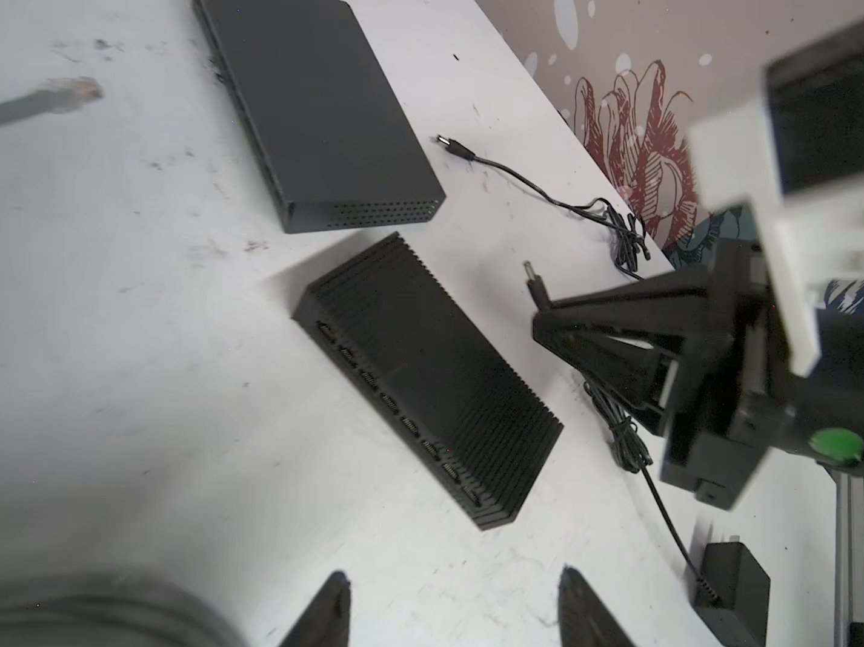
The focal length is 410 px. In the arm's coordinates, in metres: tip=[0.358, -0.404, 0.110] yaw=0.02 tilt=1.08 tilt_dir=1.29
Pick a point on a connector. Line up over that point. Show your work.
Connector: at (445, 142)
Spot straight below the gripper: (332, 602)
Gap right in the image ≈ 0.041 m
Gap up in the image ≈ 0.290 m
Image right, in the arm's axes = (cos(yaw), sin(yaw)) = (cos(0.02), sin(0.02)) = (1.000, 0.020)
Image up, in the arm's axes = (-sin(yaw), cos(yaw)) = (-0.020, 1.000)
Move = gap right × image right + gap up × image up = 0.041 × (1.000, 0.020) + 0.290 × (-0.020, 1.000) = (0.035, 0.291) m
New position = tip + move = (0.358, -0.404) + (0.035, 0.291) = (0.393, -0.113) m
Distance to move = √(0.035² + 0.291²) = 0.293 m
Lined up already (within 0.02 m)? 0.293 ≥ 0.02, so no
